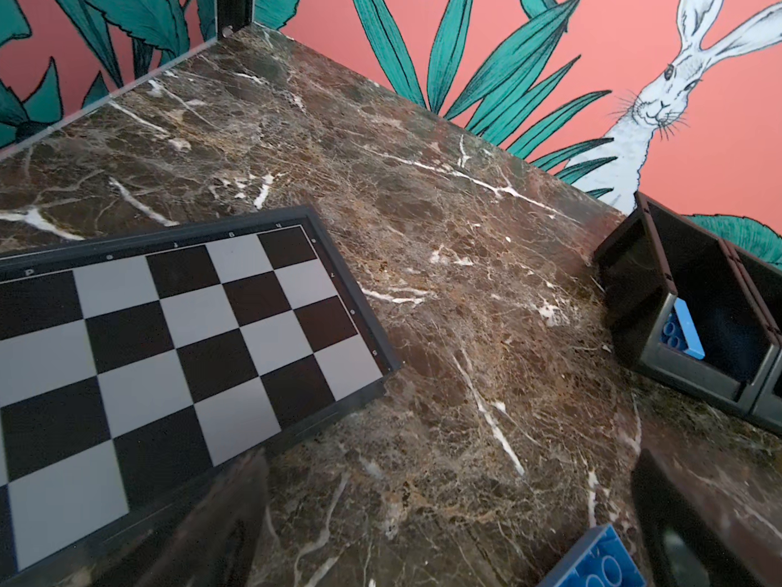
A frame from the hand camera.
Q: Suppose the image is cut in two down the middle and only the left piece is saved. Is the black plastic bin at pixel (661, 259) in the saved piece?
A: no
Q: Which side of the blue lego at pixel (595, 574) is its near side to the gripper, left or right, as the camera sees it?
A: left
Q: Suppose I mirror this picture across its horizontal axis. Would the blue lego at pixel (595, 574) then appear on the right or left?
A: right
